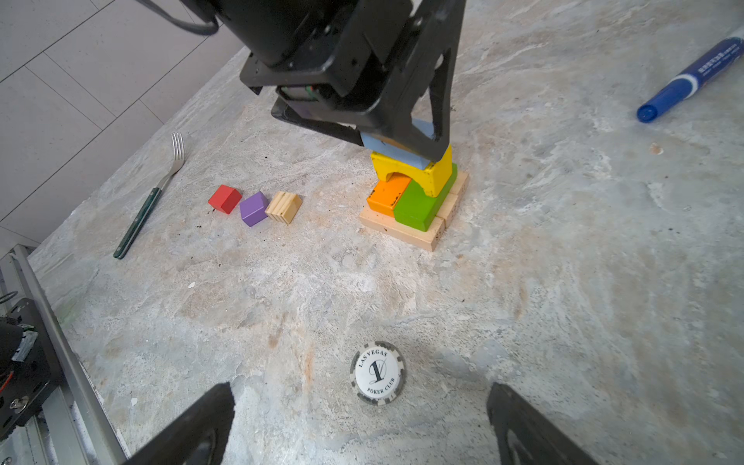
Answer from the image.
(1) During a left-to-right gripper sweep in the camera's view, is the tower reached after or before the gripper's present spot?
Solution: after
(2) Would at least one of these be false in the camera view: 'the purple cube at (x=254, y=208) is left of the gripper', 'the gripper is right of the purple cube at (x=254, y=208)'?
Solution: no
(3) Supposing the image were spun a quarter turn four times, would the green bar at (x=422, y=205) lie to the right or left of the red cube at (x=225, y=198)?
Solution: right
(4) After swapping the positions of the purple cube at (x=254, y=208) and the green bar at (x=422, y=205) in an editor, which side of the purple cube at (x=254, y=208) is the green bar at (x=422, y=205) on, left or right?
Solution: left
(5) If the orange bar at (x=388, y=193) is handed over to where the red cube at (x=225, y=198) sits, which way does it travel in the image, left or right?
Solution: left
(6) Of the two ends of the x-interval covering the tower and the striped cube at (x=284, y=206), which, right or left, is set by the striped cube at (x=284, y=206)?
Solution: left
